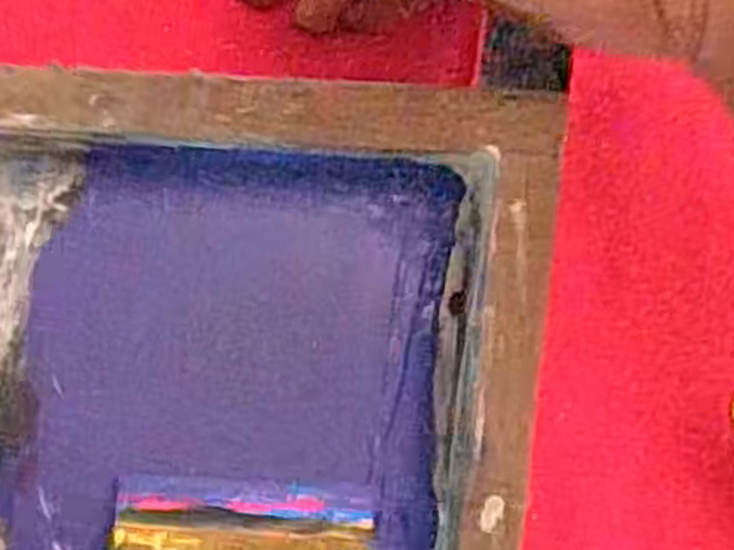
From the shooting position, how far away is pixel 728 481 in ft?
1.373

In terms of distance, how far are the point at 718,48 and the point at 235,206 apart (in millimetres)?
186

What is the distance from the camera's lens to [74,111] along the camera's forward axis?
0.357m

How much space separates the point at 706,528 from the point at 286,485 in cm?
16.9

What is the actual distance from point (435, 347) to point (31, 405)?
16.9 cm

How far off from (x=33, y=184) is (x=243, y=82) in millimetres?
104

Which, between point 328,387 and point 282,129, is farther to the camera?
point 328,387

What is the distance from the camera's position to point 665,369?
0.422 metres

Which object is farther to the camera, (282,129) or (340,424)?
(340,424)

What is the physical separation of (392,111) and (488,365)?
0.315 ft

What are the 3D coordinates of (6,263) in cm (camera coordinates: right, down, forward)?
(-14.9, -0.5, 39.7)

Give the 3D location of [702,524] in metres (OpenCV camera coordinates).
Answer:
(0.133, 0.102, 0.419)

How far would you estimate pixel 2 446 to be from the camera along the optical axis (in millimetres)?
398

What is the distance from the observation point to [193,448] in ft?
1.345

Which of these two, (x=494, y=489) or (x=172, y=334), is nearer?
(x=494, y=489)

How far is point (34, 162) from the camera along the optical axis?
401mm

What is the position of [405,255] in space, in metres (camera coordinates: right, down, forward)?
(0.014, -0.007, 0.405)

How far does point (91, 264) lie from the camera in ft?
1.330

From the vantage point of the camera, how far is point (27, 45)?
1.319 feet

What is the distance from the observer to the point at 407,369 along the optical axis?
40.5cm

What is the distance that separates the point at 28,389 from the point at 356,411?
138 mm
